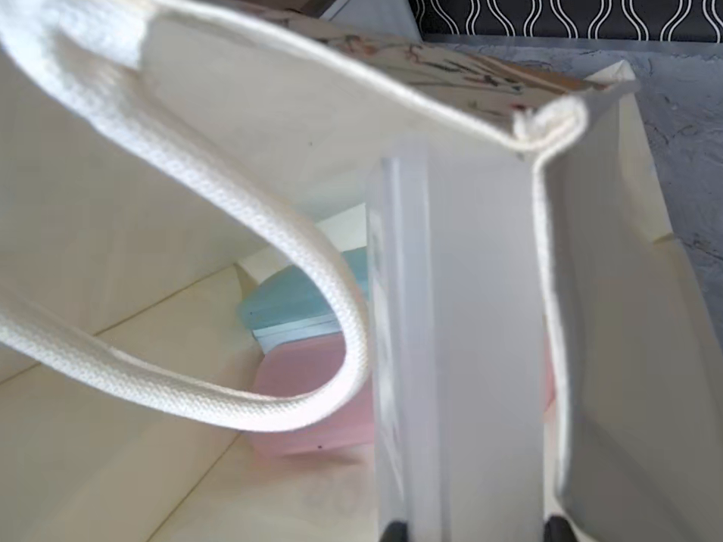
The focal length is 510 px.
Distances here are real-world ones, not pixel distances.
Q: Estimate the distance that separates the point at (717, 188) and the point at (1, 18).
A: 452 mm
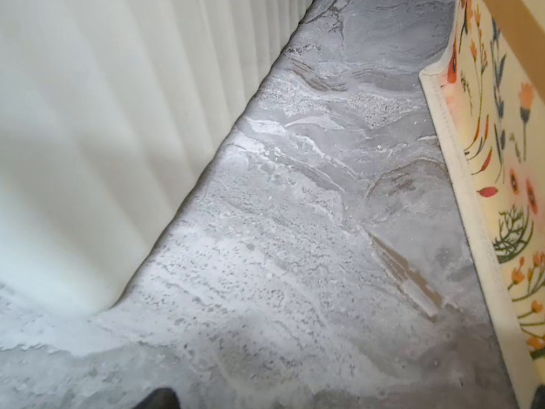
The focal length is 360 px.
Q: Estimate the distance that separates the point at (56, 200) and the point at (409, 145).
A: 172 mm
